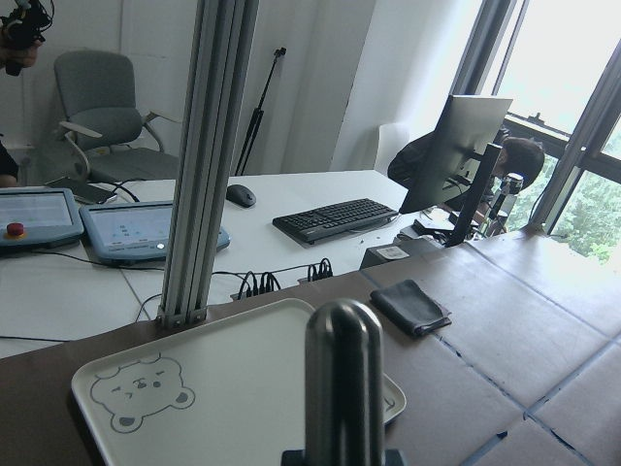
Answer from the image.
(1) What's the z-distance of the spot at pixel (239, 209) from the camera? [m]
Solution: 1.300 m
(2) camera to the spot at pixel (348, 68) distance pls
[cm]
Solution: 237.8 cm
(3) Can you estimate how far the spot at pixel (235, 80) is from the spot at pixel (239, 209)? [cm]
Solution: 78.0 cm
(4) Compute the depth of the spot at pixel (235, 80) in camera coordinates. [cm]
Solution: 53.6 cm
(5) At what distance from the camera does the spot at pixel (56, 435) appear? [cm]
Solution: 47.9 cm
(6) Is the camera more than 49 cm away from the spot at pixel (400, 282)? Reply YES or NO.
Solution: YES
